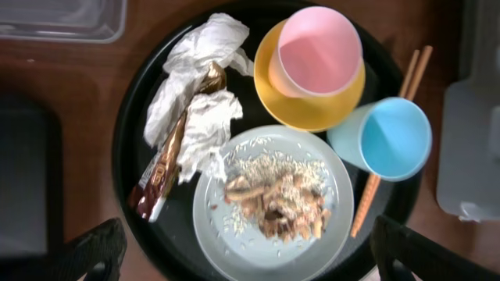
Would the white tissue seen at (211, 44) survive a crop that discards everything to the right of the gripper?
yes

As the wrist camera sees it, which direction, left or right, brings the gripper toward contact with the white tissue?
left

